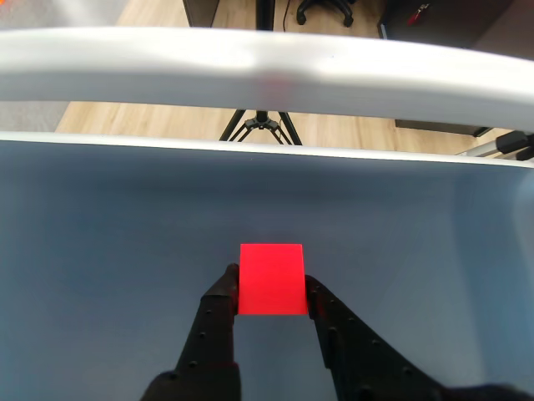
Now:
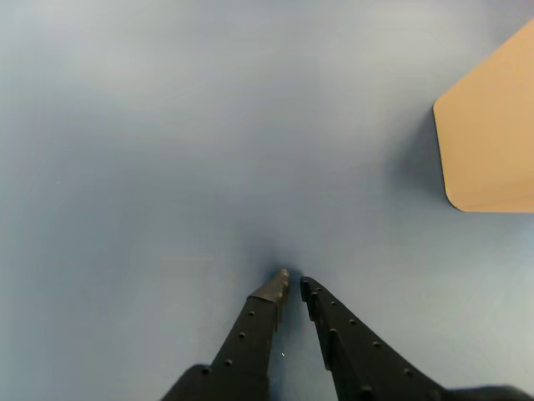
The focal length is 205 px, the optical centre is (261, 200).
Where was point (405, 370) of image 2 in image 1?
on the gripper
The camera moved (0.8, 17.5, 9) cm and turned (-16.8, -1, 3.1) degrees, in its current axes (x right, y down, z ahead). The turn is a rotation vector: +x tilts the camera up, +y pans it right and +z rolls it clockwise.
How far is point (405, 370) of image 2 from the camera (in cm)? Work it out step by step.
Same point in image 1: it moves with the camera, so can't triangulate
Depth by eye ≈ 6.2 cm
